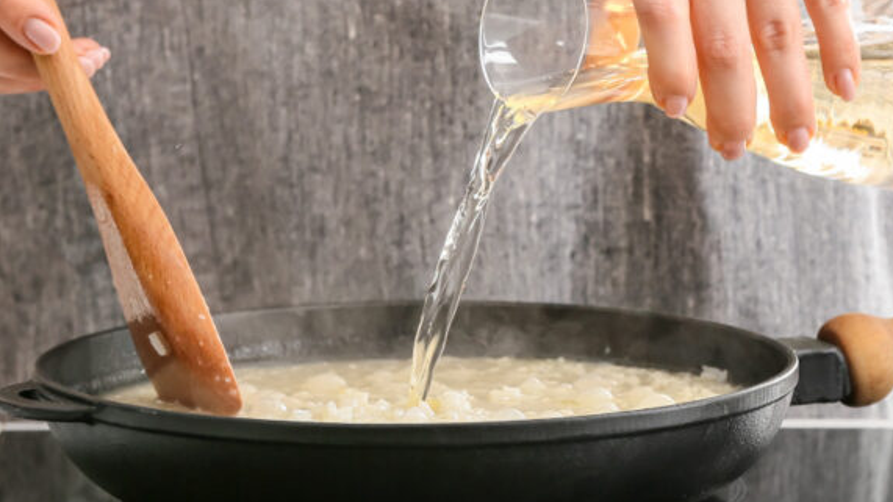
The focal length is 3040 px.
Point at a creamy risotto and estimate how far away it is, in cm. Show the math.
Position in the image: (449, 390)
Edge pixels: (111, 396), (726, 383)
Size in pixels = sqrt((726 - 111)^2 + (396 - 383)^2) = 615 px
True size: about 23.8 cm
Depth = focal length * true size / size in pixels = 3040 * 23.8 / 615 = 117.6 cm
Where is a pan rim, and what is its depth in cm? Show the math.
Position in the image: (427, 429)
Edge pixels: (50, 390), (793, 383)
Size in pixels = sqrt((793 - 50)^2 + (390 - 383)^2) = 743 px
True size: about 24.3 cm
Depth = focal length * true size / size in pixels = 3040 * 24.3 / 743 = 99.4 cm
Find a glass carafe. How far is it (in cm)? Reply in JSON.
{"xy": [856, 139], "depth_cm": 118.9}
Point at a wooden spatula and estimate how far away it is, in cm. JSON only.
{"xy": [72, 97], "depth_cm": 114.9}
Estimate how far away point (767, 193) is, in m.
1.416
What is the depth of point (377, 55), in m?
1.402
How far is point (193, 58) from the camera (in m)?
1.419
